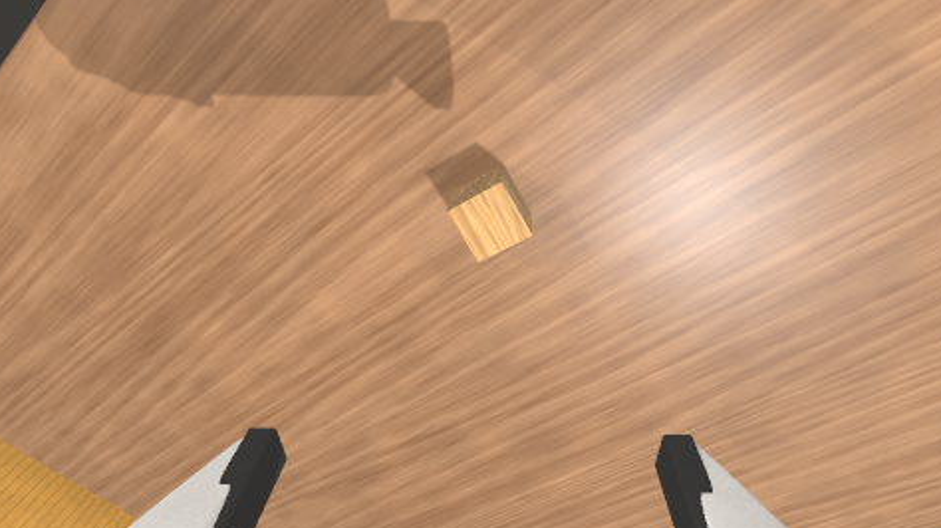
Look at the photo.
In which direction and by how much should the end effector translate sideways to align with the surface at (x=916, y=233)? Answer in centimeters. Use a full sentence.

Compared with the fingertips, the surface at (x=916, y=233) sits off to the side by 26.2 cm right.

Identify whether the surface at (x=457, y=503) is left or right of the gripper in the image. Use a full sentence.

To reach the surface at (x=457, y=503), the hand has to go left.

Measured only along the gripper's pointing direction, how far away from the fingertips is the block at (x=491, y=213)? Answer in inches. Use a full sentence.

Projected onto the approach axis, the distance from the fingertips to the block at (x=491, y=213) comes to 6.0 in.

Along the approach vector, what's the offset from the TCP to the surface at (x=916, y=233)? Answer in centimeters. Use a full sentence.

Looking down the gripper's axis, the fingertips are behind the surface at (x=916, y=233) by 18.3 cm.

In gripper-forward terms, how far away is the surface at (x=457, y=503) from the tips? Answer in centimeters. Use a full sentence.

In the pointing direction, the distance still to close between the jaws and the surface at (x=457, y=503) is 18.2 cm.

